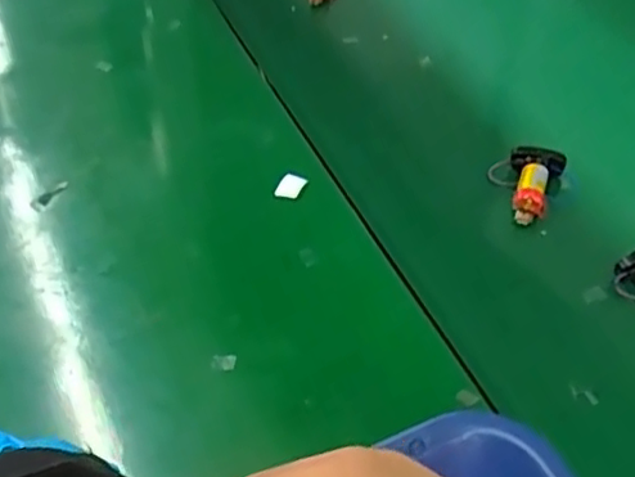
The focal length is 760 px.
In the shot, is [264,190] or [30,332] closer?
[30,332]

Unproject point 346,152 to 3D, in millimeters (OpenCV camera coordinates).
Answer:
(22, -66, 583)

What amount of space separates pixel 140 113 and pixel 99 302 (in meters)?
0.169

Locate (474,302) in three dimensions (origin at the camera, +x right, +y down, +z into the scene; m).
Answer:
(0.098, 0.040, 0.476)

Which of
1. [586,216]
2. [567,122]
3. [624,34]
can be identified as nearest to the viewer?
[586,216]

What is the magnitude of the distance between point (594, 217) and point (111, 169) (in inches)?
12.17

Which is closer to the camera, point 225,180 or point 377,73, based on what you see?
point 225,180

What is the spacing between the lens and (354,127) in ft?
1.921

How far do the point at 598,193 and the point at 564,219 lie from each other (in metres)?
0.034

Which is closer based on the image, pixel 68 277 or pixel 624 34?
pixel 68 277

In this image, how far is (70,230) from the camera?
46.3 cm

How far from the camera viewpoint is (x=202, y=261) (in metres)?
0.453

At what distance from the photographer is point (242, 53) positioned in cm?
60.0

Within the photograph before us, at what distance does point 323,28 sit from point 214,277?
0.868 ft

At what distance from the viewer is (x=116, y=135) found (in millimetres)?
524

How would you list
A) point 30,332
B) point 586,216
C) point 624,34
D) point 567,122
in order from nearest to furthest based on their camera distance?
point 30,332 < point 586,216 < point 567,122 < point 624,34

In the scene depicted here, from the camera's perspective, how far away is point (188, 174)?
0.504m

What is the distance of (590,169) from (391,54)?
180 mm

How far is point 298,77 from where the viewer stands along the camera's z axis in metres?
0.608

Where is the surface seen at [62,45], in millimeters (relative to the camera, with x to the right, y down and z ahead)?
(-199, -150, 586)

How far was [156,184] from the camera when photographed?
495 millimetres

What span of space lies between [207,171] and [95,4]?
21.3 cm

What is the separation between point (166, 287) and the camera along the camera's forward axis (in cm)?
44.0
